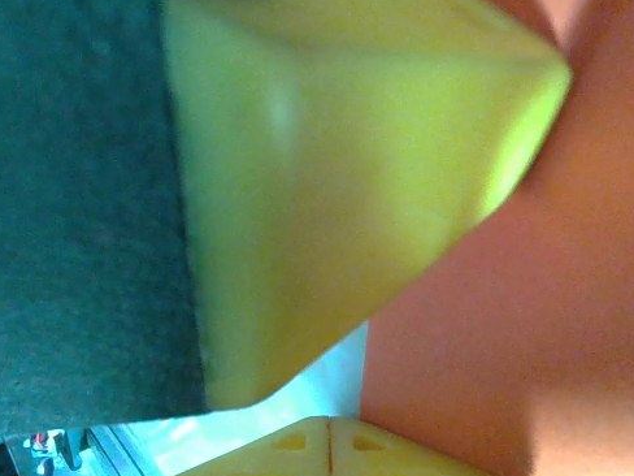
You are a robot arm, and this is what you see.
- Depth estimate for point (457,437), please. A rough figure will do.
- 7 cm
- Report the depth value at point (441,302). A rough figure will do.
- 7 cm
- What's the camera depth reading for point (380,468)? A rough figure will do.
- 7 cm
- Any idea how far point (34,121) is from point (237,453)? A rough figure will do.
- 6 cm
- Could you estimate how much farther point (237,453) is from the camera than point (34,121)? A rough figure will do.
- 5 cm
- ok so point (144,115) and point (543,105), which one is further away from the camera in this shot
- point (543,105)
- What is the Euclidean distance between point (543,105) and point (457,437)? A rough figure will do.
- 5 cm
